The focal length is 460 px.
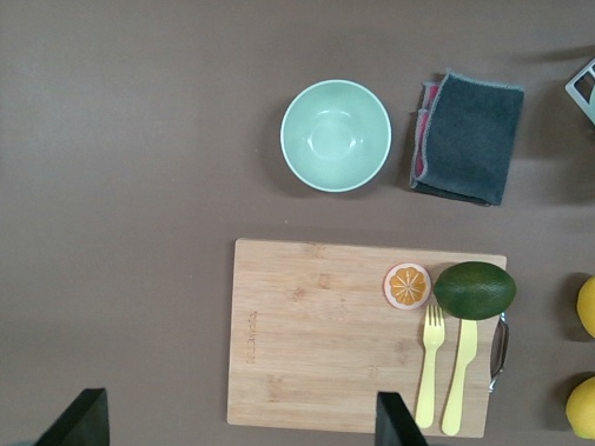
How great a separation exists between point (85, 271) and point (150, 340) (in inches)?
4.70

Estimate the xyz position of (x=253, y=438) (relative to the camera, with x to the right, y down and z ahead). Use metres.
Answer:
(-0.057, 0.281, 0.582)

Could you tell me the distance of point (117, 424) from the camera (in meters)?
0.574

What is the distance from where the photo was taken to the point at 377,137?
51.3 centimetres

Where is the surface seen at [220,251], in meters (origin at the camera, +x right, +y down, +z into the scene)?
(-0.095, 0.035, 0.560)

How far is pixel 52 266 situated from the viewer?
55.4 cm

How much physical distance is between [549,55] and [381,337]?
390 millimetres

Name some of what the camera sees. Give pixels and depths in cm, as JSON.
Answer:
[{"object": "cutting board", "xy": [349, 335], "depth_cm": 56.1}]

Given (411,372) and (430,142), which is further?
(411,372)

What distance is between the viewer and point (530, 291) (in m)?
0.578

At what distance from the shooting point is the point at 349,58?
1.790ft

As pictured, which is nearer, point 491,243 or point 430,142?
point 430,142

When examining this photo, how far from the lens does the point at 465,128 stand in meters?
0.540

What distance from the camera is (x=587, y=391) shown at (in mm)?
561

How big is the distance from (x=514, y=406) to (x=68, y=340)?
0.580 meters

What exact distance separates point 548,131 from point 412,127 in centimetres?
16.4

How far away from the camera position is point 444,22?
1.792 feet
